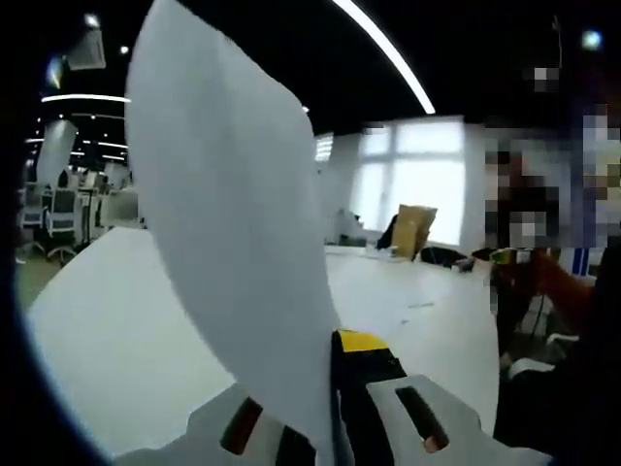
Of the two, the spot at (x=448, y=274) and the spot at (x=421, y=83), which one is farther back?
That's the spot at (x=421, y=83).

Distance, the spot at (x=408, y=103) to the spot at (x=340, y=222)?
Approximately 2.40 meters.

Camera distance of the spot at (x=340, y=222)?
I'd say 1.80 meters.

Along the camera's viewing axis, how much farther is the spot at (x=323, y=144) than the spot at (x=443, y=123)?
It's 1.48 meters deeper.

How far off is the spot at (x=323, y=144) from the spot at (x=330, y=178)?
My estimate is 2.48 meters.

